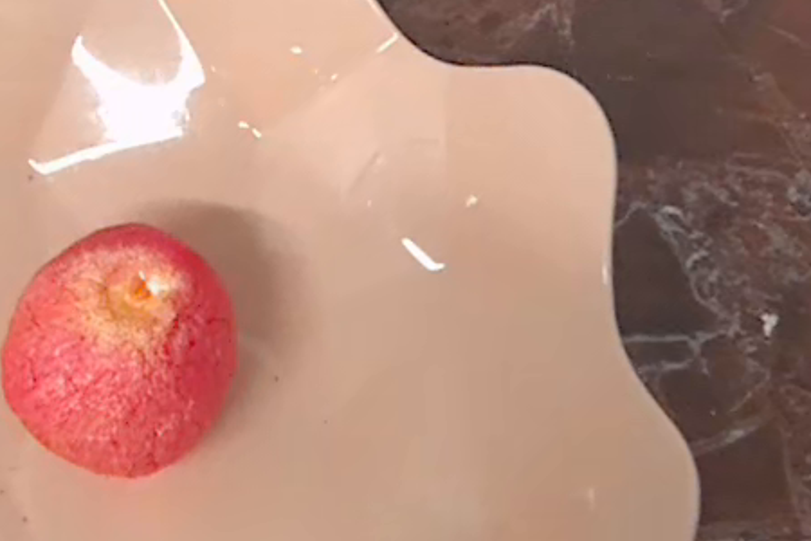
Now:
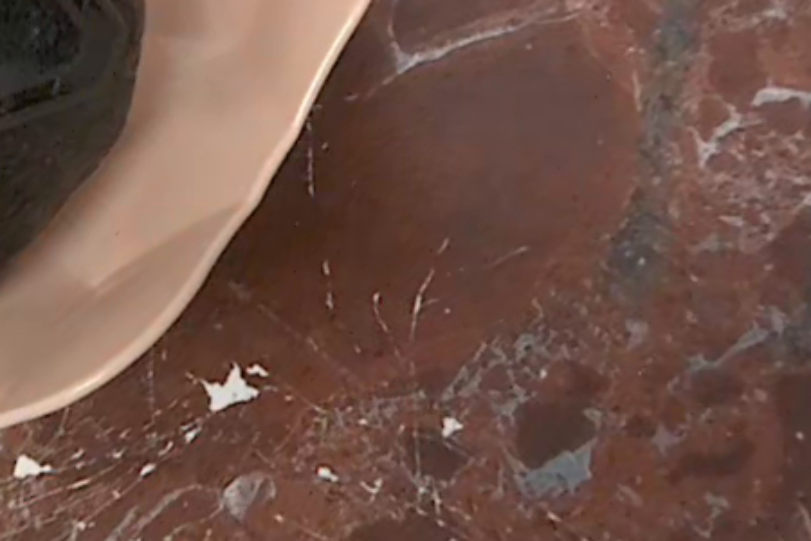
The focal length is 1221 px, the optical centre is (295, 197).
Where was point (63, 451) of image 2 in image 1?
out of view
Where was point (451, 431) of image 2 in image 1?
out of view
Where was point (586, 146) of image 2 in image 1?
out of view
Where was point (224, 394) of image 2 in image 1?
out of view
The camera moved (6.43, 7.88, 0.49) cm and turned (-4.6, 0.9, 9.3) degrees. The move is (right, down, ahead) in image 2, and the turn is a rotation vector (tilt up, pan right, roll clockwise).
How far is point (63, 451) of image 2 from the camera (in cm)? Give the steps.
In image 1: out of view, so can't triangulate
Depth by eye ≈ 28.6 cm
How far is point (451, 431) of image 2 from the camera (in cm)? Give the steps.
In image 1: out of view, so can't triangulate
Depth by eye ≈ 27.4 cm
